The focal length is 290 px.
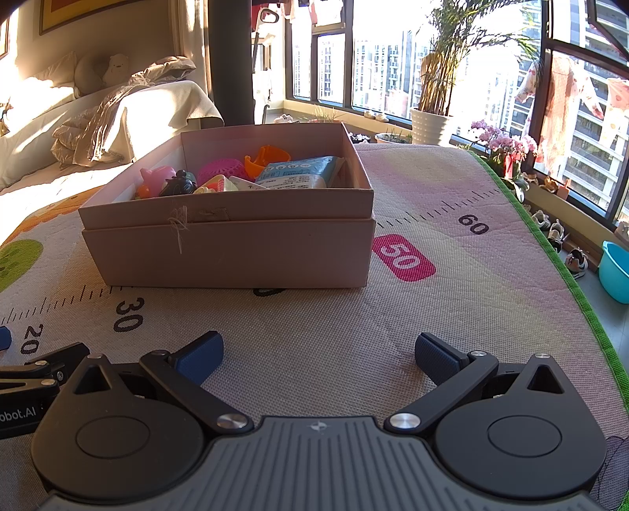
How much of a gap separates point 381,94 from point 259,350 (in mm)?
3038

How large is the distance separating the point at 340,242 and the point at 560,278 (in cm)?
19.1

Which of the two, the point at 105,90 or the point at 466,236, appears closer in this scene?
the point at 466,236

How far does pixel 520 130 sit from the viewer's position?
1453 mm

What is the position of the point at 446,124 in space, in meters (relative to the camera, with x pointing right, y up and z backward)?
(0.816, 0.908, -1.592)

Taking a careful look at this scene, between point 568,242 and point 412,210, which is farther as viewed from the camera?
point 568,242

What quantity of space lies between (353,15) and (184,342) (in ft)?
10.742

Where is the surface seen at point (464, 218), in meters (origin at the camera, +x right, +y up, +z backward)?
(0.144, 0.047, -0.263)

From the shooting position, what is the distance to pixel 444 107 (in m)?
1.580

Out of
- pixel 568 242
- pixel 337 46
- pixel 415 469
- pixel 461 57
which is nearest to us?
pixel 415 469

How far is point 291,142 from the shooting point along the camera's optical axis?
1.002ft

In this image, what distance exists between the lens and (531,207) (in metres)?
1.451

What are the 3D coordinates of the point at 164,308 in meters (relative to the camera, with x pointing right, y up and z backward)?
(-0.101, -0.028, -0.173)

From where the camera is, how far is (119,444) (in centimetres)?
4.1

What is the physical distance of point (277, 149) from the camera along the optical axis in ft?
1.005

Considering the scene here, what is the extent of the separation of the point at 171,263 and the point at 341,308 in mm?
111

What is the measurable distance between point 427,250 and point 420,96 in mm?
1939

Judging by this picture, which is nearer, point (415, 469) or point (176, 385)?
point (415, 469)

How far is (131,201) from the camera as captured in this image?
0.145 m

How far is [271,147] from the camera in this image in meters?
0.305

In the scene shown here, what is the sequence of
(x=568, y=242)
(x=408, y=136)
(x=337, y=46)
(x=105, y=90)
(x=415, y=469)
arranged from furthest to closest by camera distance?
(x=337, y=46)
(x=408, y=136)
(x=568, y=242)
(x=105, y=90)
(x=415, y=469)

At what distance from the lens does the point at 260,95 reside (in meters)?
1.558

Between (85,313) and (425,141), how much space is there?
6.465 feet
